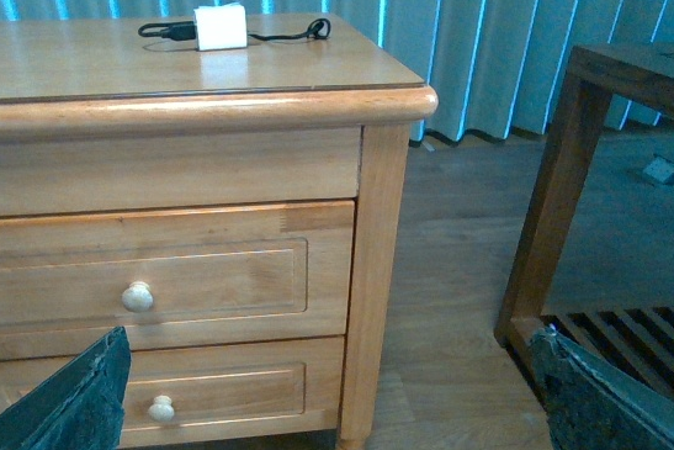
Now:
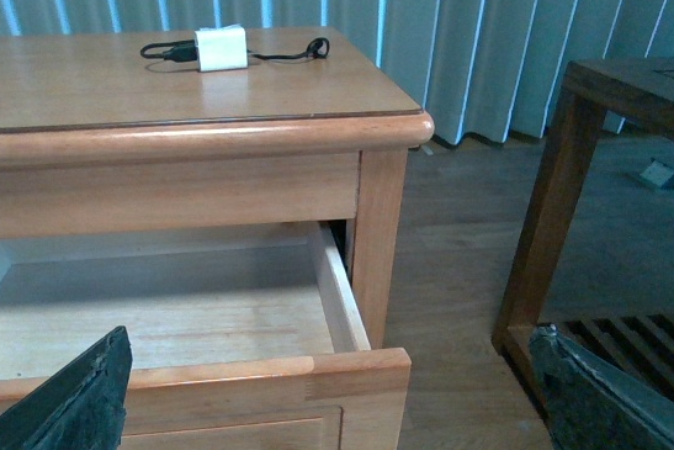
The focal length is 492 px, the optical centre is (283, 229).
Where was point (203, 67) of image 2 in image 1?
[202, 46]
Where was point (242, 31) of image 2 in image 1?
[241, 9]
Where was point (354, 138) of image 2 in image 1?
[356, 111]
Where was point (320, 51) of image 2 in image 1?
[321, 32]
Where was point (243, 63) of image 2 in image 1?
[242, 43]
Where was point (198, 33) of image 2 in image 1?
[197, 11]
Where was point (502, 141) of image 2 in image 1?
[503, 137]
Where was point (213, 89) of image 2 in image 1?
[212, 65]
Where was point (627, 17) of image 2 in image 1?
[629, 13]
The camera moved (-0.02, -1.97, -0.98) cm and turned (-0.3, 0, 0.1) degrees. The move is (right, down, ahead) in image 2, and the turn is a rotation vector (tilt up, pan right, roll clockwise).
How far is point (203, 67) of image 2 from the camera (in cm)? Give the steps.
Match in image 1: (202, 46)
Lens distortion: small
Without the rotation = (202, 46) rotated by (0.3, 0, -0.1) degrees = (202, 43)
Parallax in y = 43 - 67 = -24 px
Pixels from centre = 43 - 229 = -186 px
Depth = (focal length * move down - pixels from centre * move ahead) / parallax = (492 * (-1.97) - (-186) * (-0.98)) / (-24) = (-969.24 - 182.28) / (-24) = -1151.52 / (-24) = 48.0 cm
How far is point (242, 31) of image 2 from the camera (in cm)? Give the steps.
Match in image 1: (241, 9)
Lens distortion: small
Without the rotation = (241, 9) rotated by (0.3, 0, -0.1) degrees = (241, 6)
Parallax in y = 6 - 31 = -25 px
Pixels from centre = 6 - 229 = -223 px
Depth = (focal length * move down - pixels from centre * move ahead) / parallax = (492 * (-1.97) - (-223) * (-0.98)) / (-25) = (-969.24 - 218.54) / (-25) = -1187.78 / (-25) = 47.5 cm
